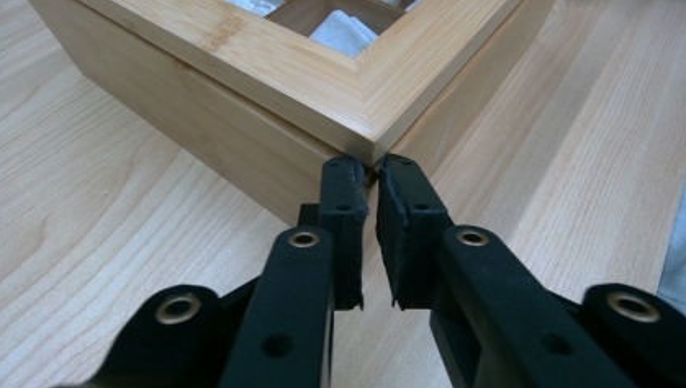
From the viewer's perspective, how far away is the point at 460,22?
11.8cm

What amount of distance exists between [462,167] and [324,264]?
15.1 cm

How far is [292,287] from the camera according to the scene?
62 mm

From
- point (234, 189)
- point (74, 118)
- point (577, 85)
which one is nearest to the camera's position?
point (234, 189)

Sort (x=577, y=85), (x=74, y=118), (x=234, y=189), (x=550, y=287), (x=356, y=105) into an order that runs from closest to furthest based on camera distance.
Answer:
1. (x=356, y=105)
2. (x=550, y=287)
3. (x=234, y=189)
4. (x=74, y=118)
5. (x=577, y=85)

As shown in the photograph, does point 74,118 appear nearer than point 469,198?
No

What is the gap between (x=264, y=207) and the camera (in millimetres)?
181

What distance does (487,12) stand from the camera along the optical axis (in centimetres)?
12.3

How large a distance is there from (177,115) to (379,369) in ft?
0.48

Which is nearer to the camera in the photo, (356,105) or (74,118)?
(356,105)

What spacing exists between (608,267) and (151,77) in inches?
9.08

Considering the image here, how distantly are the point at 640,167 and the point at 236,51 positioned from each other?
0.733 feet

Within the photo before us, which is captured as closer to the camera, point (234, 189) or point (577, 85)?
point (234, 189)

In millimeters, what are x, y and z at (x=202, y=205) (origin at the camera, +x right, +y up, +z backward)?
(-72, -6, -183)

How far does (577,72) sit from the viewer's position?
0.800 ft

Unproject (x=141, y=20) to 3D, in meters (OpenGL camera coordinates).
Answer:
(-0.072, 0.062, -0.125)

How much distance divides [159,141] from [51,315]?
0.10 m

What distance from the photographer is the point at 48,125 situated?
0.690 ft

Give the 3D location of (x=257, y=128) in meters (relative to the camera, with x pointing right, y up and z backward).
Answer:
(-0.030, 0.023, -0.127)

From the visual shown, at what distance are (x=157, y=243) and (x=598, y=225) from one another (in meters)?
0.22

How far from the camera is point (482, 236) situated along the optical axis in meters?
0.08

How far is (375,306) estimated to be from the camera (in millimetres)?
157

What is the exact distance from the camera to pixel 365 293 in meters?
0.16
